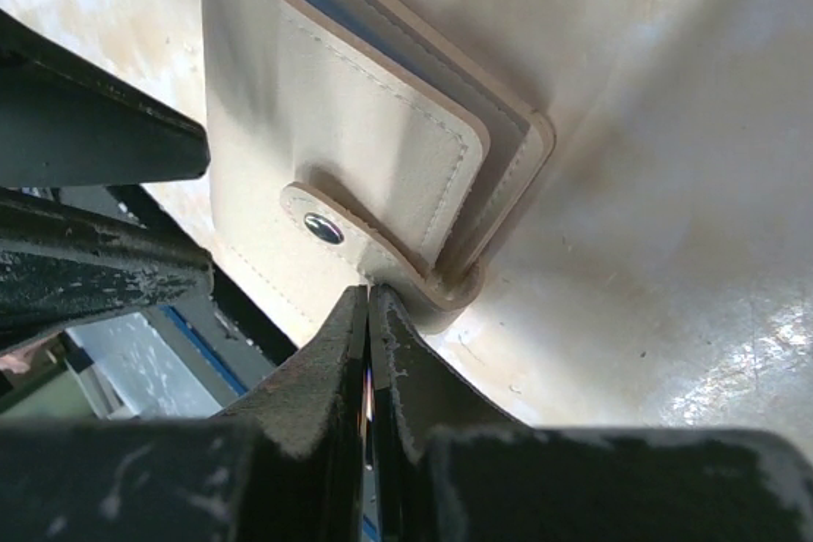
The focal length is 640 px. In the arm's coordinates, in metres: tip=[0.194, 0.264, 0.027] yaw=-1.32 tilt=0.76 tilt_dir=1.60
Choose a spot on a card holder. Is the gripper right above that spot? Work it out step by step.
Card holder: at (380, 150)
Spot straight below the gripper: (413, 262)
Gap right in the image: about 0.004 m
Gap up in the image: about 0.045 m
Image right, in the arm's axes = (cos(yaw), sin(yaw)) = (cos(-1.32), sin(-1.32)) = (0.248, -0.969)
Image up, in the arm's axes = (-sin(yaw), cos(yaw)) = (0.969, 0.248)
Move = gap right * image right + gap up * image up = 0.004 * (0.248, -0.969) + 0.045 * (0.969, 0.248) = (0.045, 0.007) m
New position = tip + move = (0.194, 0.264) + (0.045, 0.007) = (0.239, 0.271) m
Length of the move = sqrt(0.045^2 + 0.007^2) = 0.046 m
Lined up (within 0.02 m)? 0.046 >= 0.02, so no
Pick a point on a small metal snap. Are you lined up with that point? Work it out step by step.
Small metal snap: at (320, 226)
Spot straight below the gripper: (413, 262)
Gap right in the image: about -0.011 m
Gap up in the image: about 0.018 m
Image right, in the arm's axes = (cos(yaw), sin(yaw)) = (cos(-1.32), sin(-1.32)) = (0.248, -0.969)
Image up, in the arm's axes = (-sin(yaw), cos(yaw)) = (0.969, 0.248)
Move = gap right * image right + gap up * image up = -0.011 * (0.248, -0.969) + 0.018 * (0.969, 0.248) = (0.015, 0.015) m
New position = tip + move = (0.194, 0.264) + (0.015, 0.015) = (0.209, 0.279) m
Length of the move = sqrt(0.015^2 + 0.015^2) = 0.021 m
Lined up (within 0.02 m)? 0.021 >= 0.02, so no
